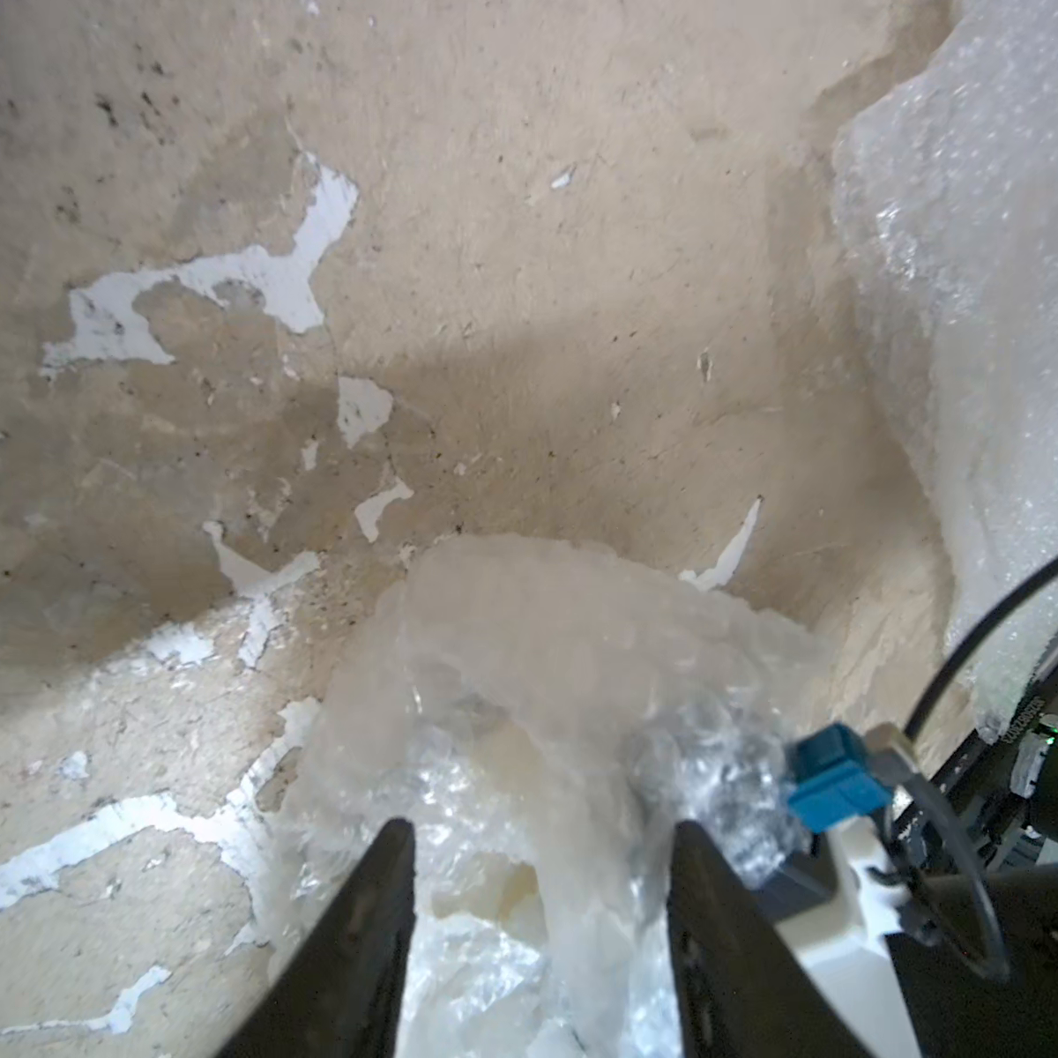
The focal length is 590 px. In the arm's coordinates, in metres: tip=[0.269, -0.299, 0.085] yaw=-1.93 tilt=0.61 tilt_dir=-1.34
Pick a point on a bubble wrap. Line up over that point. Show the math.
Bubble wrap: at (1036, 174)
Going straight down, the gripper lands at: (407, 693)
Error right in the picture ~ 0.296 m
Error up in the picture ~ 0.171 m
Picture right, in the arm's axes = (cos(yaw), sin(yaw)) = (cos(-1.93), sin(-1.93)) = (-0.352, -0.936)
Picture up, in the arm's axes = (-sin(yaw), cos(yaw)) = (0.936, -0.352)
Move = error right * picture right + error up * picture up = 0.296 * (-0.352, -0.936) + 0.171 * (0.936, -0.352) = (0.056, -0.337) m
Target = tip + move = (0.269, -0.299) + (0.056, -0.337) = (0.325, -0.636) m
Distance to move = sqrt(0.056**2 + (-0.337)**2) = 0.342 m
Lined up to begin with (within 0.02 m)? 0.342 >= 0.02, so no
